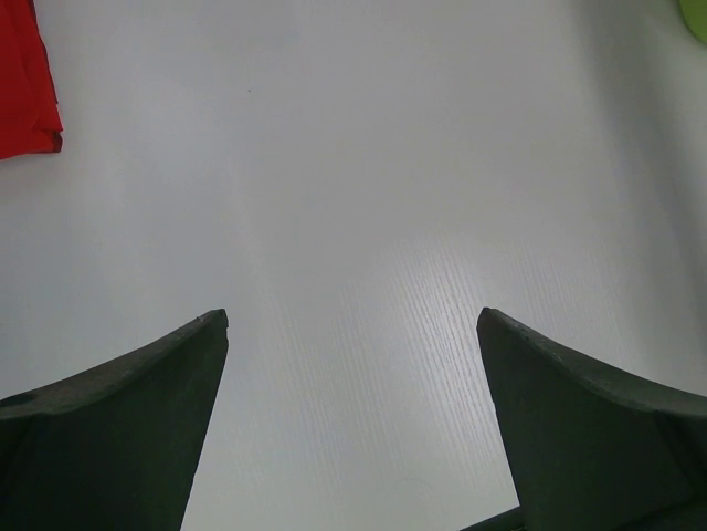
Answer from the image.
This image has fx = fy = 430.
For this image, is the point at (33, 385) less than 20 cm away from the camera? no
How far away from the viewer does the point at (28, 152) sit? 31.0 cm
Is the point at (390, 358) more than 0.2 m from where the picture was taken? yes
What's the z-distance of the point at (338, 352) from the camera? 35.1 cm
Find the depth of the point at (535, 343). 10.7 cm
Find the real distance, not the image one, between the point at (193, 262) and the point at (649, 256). 41.3 cm
